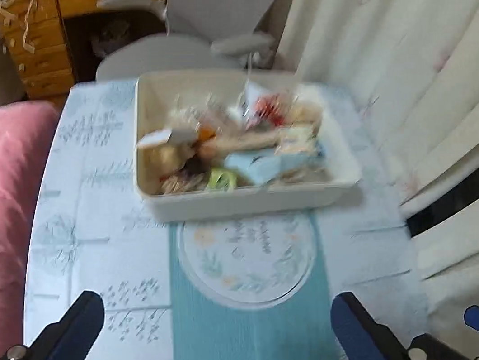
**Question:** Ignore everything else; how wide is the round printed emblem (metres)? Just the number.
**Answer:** 0.129

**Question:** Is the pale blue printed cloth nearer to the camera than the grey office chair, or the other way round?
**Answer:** pale blue printed cloth

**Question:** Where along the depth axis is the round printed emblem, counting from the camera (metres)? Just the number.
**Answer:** 0.387

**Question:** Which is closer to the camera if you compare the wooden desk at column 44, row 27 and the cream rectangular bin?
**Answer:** cream rectangular bin

